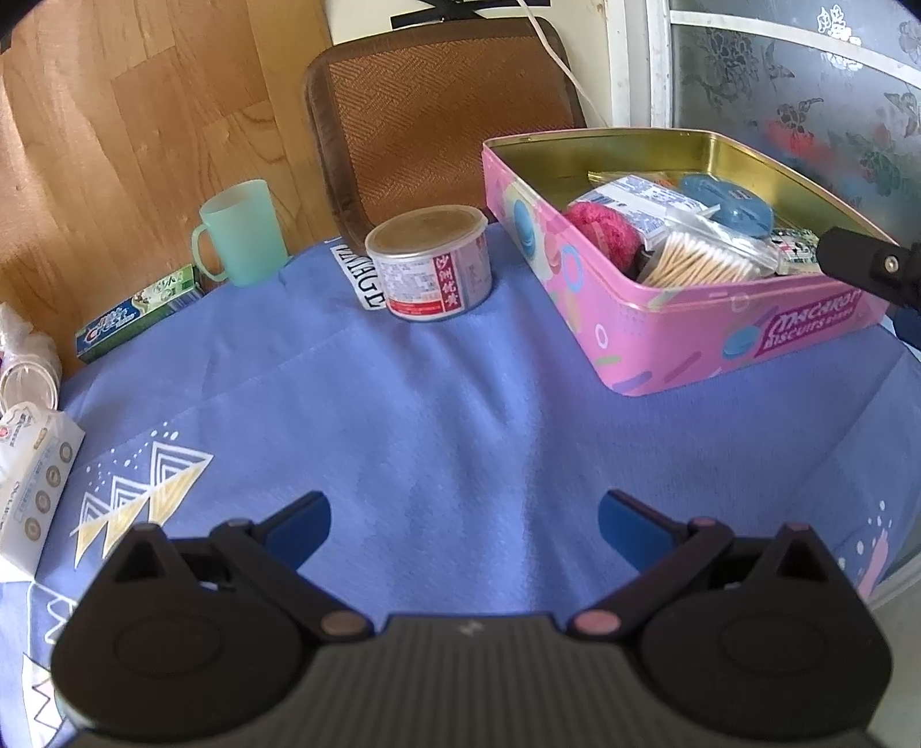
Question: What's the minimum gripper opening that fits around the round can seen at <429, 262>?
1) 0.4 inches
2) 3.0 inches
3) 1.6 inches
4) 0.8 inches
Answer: 2

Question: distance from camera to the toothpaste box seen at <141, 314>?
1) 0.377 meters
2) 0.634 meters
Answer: 1

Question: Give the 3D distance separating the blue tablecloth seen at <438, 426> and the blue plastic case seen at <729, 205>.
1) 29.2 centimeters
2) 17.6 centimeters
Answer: 1

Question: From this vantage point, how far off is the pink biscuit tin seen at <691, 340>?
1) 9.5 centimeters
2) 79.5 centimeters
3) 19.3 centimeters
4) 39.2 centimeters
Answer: 3

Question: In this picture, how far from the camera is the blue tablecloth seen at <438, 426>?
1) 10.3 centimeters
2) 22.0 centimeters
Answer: 2

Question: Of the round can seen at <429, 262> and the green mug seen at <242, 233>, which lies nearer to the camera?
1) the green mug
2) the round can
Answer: 2

